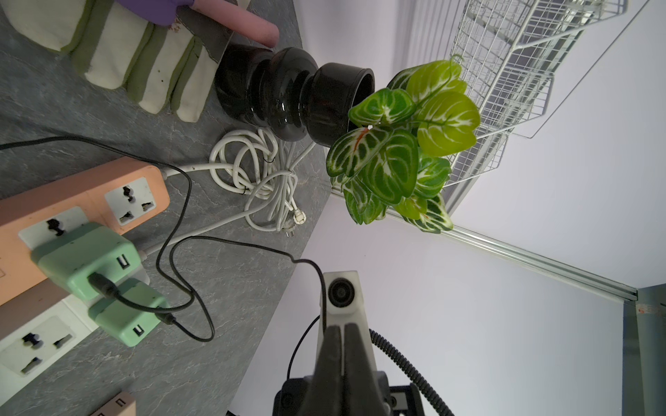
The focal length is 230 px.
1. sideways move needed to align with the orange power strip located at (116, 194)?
7.4 inches to the left.
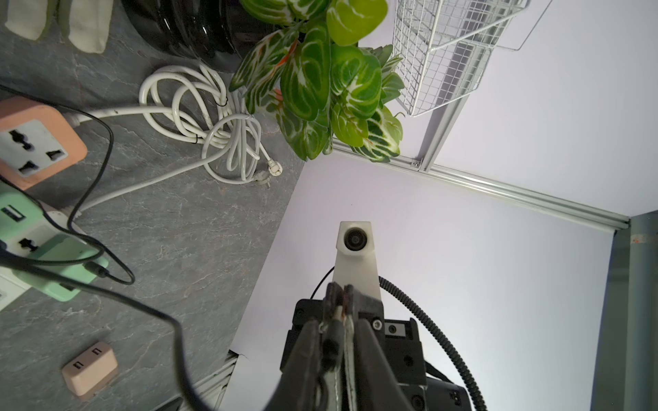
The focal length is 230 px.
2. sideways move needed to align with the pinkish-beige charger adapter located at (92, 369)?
11.6 inches to the left.
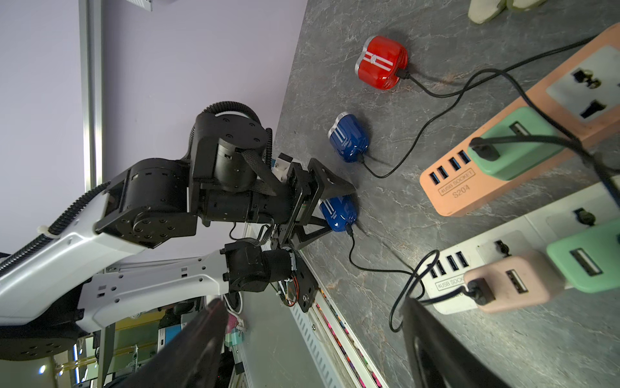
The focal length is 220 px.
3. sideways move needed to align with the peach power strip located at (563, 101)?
6.8 inches to the right.
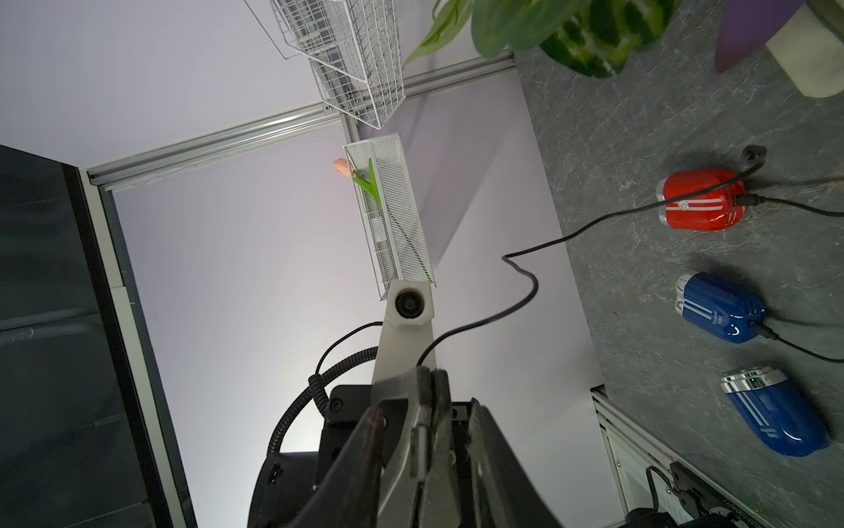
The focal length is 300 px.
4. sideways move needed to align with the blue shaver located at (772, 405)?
12.2 inches to the right.
